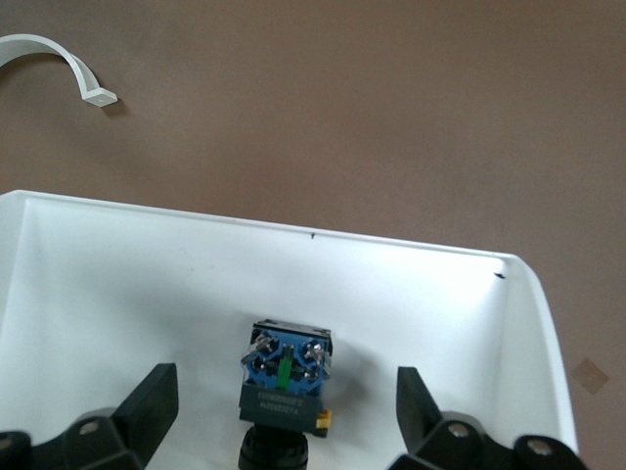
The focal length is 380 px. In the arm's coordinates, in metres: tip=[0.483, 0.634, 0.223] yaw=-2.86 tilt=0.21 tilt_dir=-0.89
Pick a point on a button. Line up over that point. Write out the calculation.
Button: at (286, 376)
Going straight down, the gripper lands at: (292, 371)
Error right in the image ≈ -0.003 m
Error up in the image ≈ -0.002 m
Image right, in the arm's axes = (cos(yaw), sin(yaw)) = (cos(-2.86), sin(-2.86)) = (-0.961, -0.278)
Image up, in the arm's axes = (-sin(yaw), cos(yaw)) = (0.278, -0.961)
Move = error right * image right + error up * image up = -0.003 * (-0.961, -0.278) + (-0.002) * (0.278, -0.961) = (0.002, 0.003) m
Target = tip + move = (0.483, 0.634) + (0.002, 0.003) = (0.485, 0.637) m
Distance to move = sqrt(0.002^2 + 0.003^2) = 0.004 m
Lined up before moving (within 0.02 m)? 0.004 < 0.02, so yes
